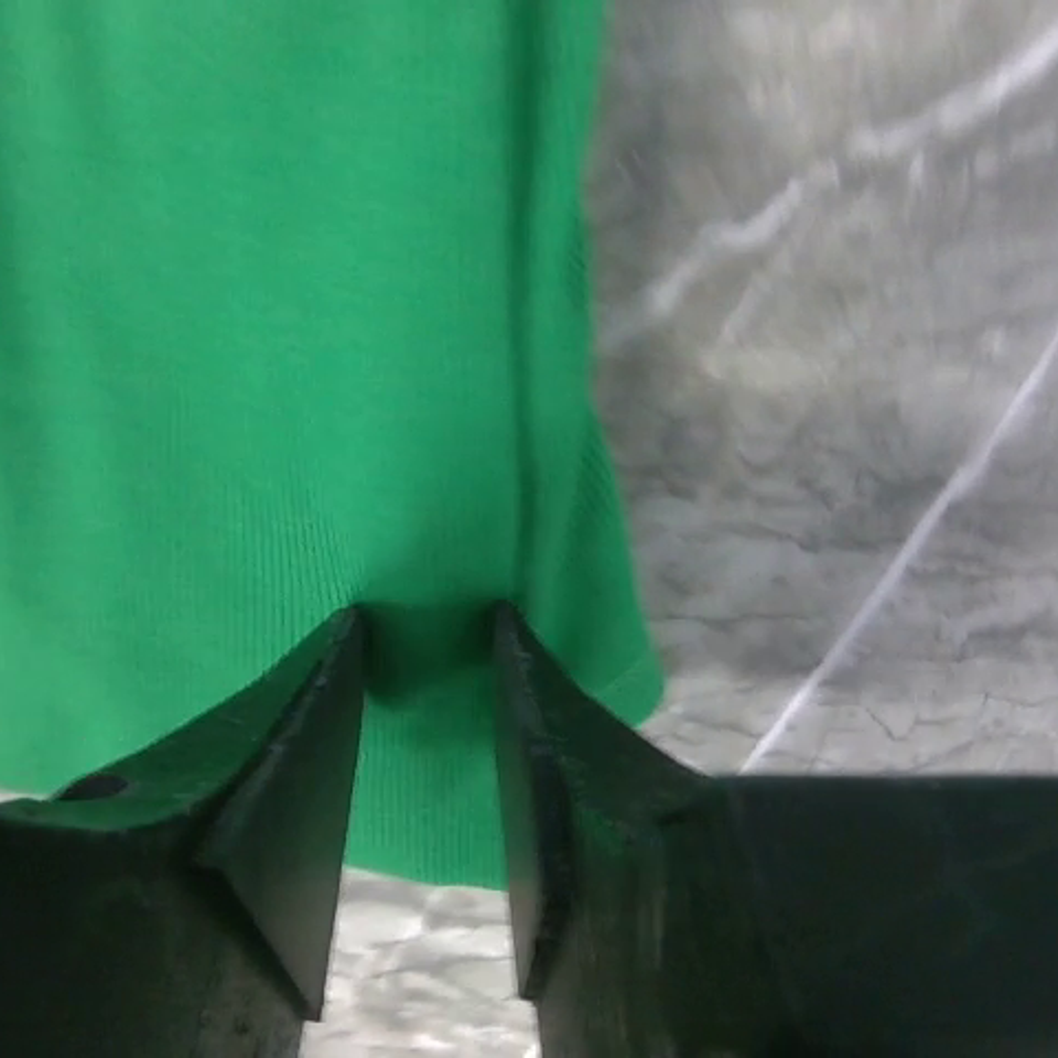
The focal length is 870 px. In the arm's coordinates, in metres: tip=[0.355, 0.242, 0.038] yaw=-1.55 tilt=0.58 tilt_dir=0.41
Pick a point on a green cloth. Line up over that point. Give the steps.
Green cloth: pixel (162, 325)
Where the gripper would land: (430, 622)
Offset right in the picture ≈ -0.046 m
Offset up in the picture ≈ 0.051 m
Picture right, in the arm's axes = (cos(yaw), sin(yaw)) = (cos(-1.55), sin(-1.55)) = (0.021, -1.000)
Picture up, in the arm's axes = (-sin(yaw), cos(yaw)) = (1.000, 0.021)
Move = offset right × picture right + offset up × picture up = -0.046 × (0.021, -1.000) + 0.051 × (1.000, 0.021) = (0.050, 0.047) m
Goal = tip + move = (0.355, 0.242) + (0.050, 0.047) = (0.405, 0.289) m
Distance to move = √(0.050² + 0.047²) = 0.069 m
Lined up to begin with (within 0.02 m)? 0.069 ≥ 0.02, so no
